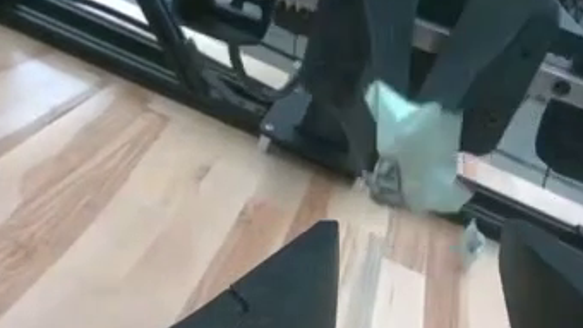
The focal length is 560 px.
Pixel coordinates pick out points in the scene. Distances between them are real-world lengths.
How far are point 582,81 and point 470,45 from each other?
2.17 inches

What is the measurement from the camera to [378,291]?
1.501 feet

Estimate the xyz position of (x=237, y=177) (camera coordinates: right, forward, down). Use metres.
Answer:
(-0.047, 0.519, 0.012)

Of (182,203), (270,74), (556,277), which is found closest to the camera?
(556,277)

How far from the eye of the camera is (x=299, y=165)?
0.567m

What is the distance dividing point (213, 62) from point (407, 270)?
1.068 ft

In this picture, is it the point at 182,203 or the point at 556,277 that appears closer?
the point at 556,277

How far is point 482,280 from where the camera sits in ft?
1.683

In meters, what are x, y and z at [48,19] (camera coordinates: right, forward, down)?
(-0.246, 0.603, -0.148)

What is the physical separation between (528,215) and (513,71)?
49.7 centimetres

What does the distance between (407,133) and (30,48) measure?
1.771 ft

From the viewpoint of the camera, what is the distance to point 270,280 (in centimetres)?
8.0

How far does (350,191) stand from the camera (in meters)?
0.561

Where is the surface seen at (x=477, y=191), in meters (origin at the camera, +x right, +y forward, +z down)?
(0.213, 0.616, 0.032)

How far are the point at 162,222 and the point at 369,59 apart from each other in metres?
0.327

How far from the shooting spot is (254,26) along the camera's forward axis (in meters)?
0.219

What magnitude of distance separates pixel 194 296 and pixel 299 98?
0.283 meters

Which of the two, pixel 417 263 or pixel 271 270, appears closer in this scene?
pixel 271 270

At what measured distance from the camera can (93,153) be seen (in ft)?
1.577

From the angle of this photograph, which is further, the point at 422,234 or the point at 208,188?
the point at 422,234

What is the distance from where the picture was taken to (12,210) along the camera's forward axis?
407 mm

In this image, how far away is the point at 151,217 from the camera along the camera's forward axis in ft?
1.456

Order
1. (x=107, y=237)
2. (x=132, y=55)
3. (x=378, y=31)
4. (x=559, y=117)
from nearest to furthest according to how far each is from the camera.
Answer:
(x=378, y=31) → (x=559, y=117) → (x=107, y=237) → (x=132, y=55)
